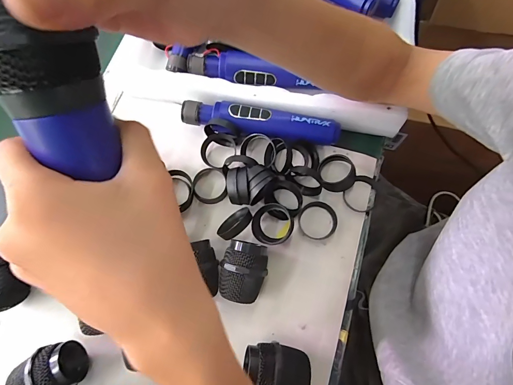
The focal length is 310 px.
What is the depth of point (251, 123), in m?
0.370
